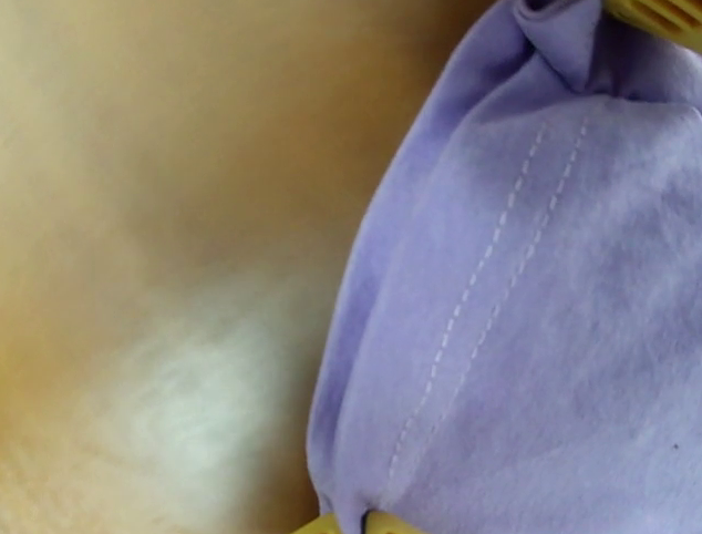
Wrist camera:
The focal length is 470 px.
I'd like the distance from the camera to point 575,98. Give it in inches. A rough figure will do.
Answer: 3 in
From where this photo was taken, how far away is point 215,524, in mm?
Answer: 92 mm
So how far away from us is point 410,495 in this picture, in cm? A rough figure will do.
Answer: 9 cm
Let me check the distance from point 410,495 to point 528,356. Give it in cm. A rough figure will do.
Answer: 4 cm
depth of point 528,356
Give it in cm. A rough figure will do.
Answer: 9 cm
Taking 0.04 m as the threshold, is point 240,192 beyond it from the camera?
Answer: Yep
